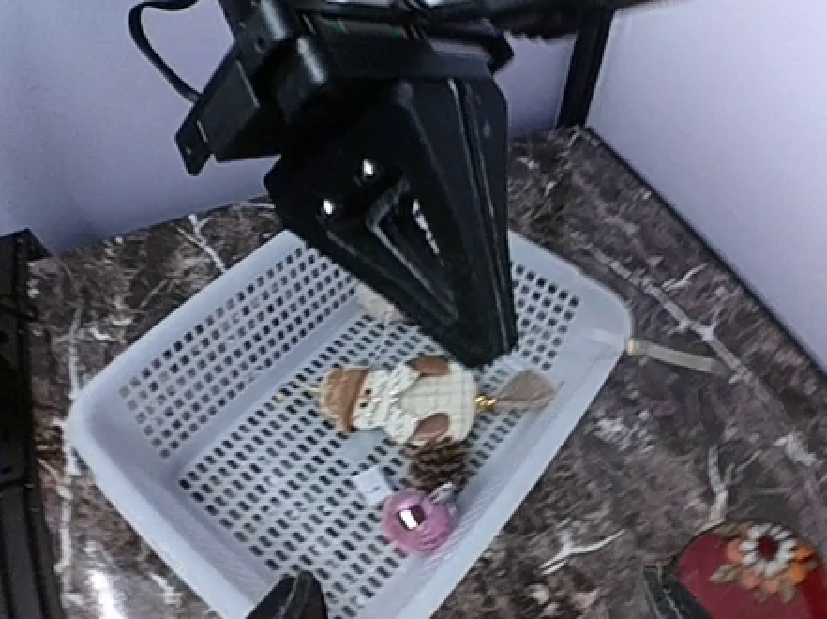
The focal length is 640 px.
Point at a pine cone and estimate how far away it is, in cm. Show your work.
Pixel: (437, 464)
Endpoints: (409, 468), (467, 464)
Apparent size = sqrt((467 - 409)^2 + (468 - 464)^2) = 58 px
Actual size ≈ 4.2 cm
Distance = focal length * actual size / apparent size = 640 * 4.2 / 58 = 46.3 cm
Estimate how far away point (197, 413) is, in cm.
44.8
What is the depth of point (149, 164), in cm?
63.5
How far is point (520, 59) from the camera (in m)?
0.79
